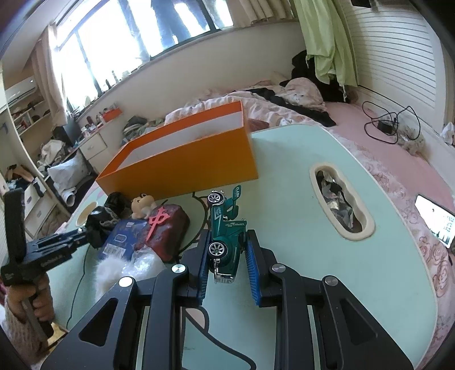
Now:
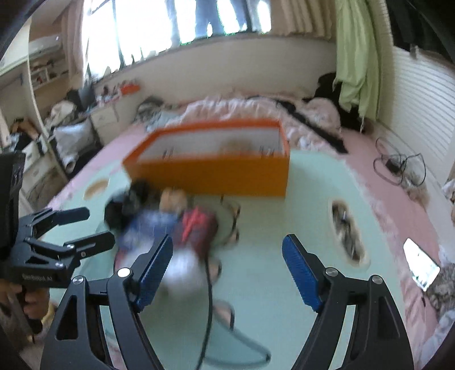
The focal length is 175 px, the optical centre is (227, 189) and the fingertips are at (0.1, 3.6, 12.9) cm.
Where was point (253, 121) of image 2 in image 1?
[217, 108]
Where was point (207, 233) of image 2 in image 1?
[173, 229]
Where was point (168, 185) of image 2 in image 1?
[142, 192]
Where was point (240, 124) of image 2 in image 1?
[206, 114]
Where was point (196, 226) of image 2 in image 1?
[160, 222]
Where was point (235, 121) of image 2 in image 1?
[201, 113]
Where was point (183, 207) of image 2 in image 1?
[153, 208]
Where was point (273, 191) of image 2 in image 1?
[244, 172]
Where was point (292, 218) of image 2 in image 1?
[270, 196]
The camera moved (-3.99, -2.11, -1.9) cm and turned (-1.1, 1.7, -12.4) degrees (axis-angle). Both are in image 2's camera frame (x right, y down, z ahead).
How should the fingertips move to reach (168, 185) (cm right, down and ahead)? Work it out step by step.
In image 1: (142, 192)
Lens distortion: too large to triangulate
Depth ≈ 23.0 cm
Right of the camera ≈ -8.0 cm
Down from the camera ≈ -0.6 cm
From the fingertips = (right, down, depth) - fingertips = (-8.0, -0.6, 23.0) - (0.1, 3.6, 12.9) = (-8.1, -4.2, 10.1) cm
Is that point where the fingertips would close? no
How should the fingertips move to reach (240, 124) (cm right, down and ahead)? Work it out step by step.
In image 1: (206, 114)
Lens distortion: too large to triangulate
Depth ≈ 27.6 cm
Right of the camera ≈ 2.2 cm
Down from the camera ≈ -10.9 cm
From the fingertips = (right, down, depth) - fingertips = (2.2, -10.9, 27.6) - (0.1, 3.6, 12.9) = (2.1, -14.5, 14.7) cm
Is that point where the fingertips would close? no
